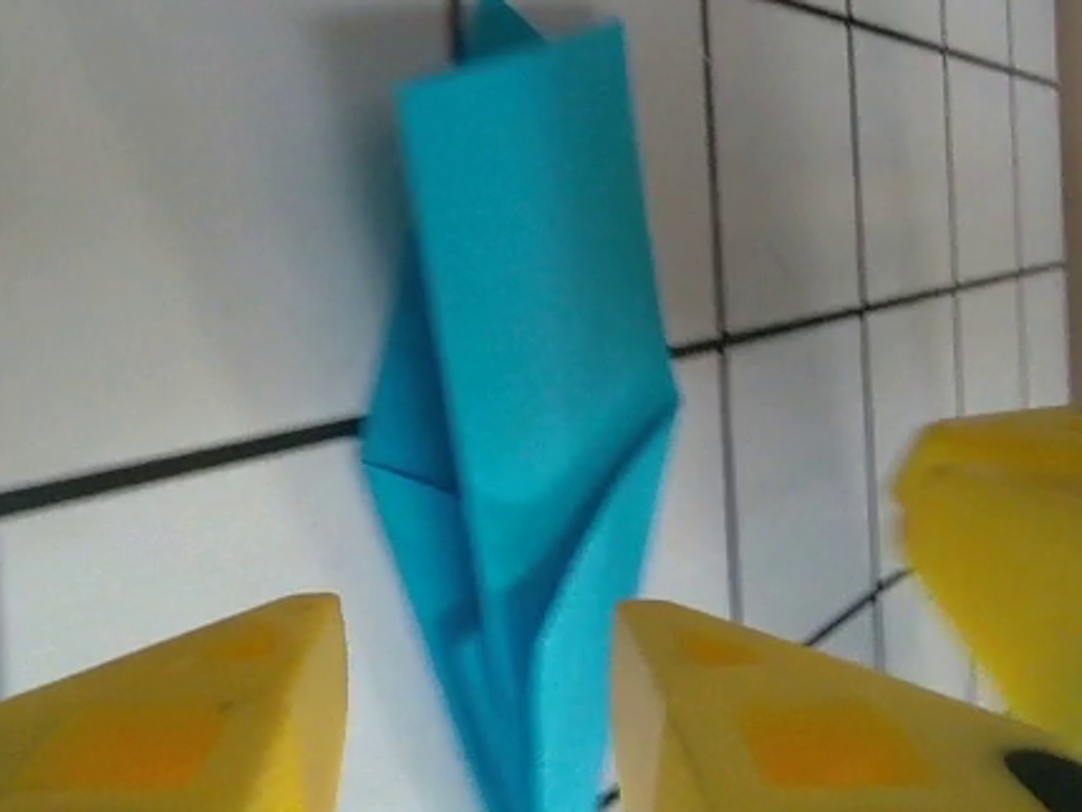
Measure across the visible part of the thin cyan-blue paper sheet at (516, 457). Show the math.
Real span ≈ 15.1 cm
Opposite edges: (481, 791), (560, 41)
Span in the image = √((560 - 481)² + (791 - 41)²) = 754 px
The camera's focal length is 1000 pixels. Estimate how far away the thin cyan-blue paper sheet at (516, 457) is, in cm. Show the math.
Distance = focal length × real span / span in the image = 1000 × 15.1 / 754 = 20.0 cm
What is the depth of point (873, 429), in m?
0.35
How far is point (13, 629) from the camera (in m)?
0.13
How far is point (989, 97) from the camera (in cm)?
46.4
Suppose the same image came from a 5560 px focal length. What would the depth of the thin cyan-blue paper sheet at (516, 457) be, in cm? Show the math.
Distance = focal length × real span / span in the image = 5560 × 15.1 / 754 = 111.3 cm
